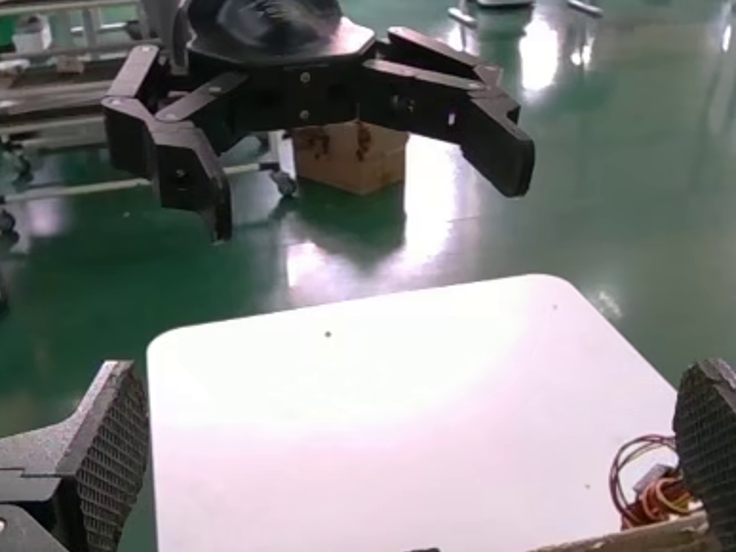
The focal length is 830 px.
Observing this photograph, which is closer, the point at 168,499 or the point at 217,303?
the point at 168,499

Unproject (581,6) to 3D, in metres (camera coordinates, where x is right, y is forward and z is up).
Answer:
(1.429, 5.759, 1.803)

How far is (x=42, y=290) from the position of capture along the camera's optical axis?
8.438 ft

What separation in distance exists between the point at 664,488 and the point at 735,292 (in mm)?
2188

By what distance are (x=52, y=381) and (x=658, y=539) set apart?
2.00 meters

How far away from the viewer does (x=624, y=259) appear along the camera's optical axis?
8.686ft

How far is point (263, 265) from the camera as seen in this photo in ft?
8.75

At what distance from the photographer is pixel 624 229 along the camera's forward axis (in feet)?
9.34

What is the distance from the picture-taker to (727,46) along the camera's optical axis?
4.87 metres

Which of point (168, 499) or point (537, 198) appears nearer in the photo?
point (168, 499)

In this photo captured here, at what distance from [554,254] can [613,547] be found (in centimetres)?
236.7

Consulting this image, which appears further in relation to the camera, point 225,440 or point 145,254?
point 145,254

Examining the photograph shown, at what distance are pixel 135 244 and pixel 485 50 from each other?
2.80m

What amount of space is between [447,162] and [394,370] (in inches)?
98.33

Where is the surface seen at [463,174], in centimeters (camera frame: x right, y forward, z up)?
(36.7, 328.0, 39.1)

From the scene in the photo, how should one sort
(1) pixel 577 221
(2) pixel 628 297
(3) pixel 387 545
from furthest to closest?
(1) pixel 577 221
(2) pixel 628 297
(3) pixel 387 545

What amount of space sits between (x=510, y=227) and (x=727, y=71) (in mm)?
2265

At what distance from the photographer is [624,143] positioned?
11.619 ft

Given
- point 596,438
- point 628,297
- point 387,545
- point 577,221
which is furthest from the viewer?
point 577,221

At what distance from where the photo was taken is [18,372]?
218.4 cm

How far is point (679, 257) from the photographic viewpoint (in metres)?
2.66

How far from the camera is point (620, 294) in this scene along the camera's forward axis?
8.068ft

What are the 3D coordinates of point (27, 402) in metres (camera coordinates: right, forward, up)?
(-0.862, 2.058, -0.320)
